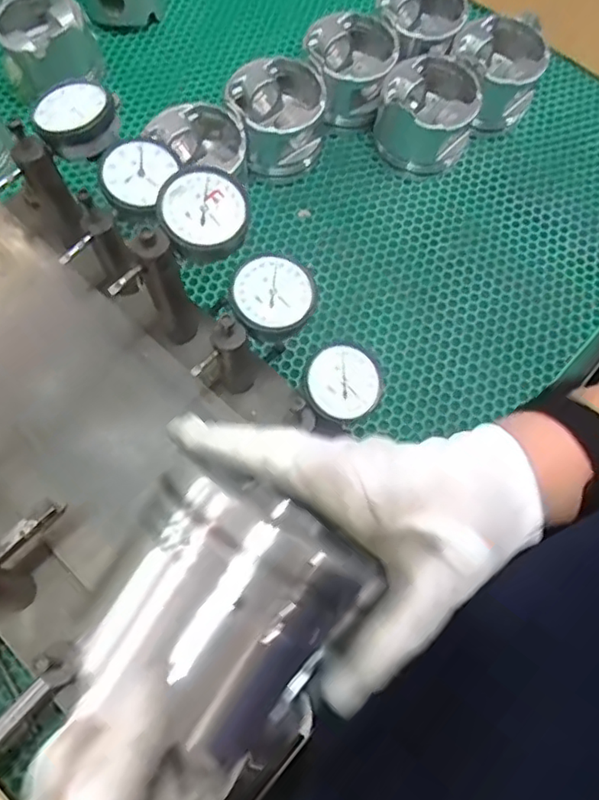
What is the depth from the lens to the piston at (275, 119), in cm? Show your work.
Opposite edges: (276, 56), (276, 183)
Physical size across the view: about 13.6 cm
Apparent size = 183 - 56 = 127 px
Focal length: about 610 px
Distance from the camera = focal length * physical size / apparent size = 610 * 13.6 / 127 = 65.3 cm
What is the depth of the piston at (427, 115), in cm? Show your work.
Opposite edges: (427, 54), (427, 175)
Physical size across the view: about 13.2 cm
Apparent size = 175 - 54 = 121 px
Distance from the camera = focal length * physical size / apparent size = 610 * 13.2 / 121 = 66.5 cm
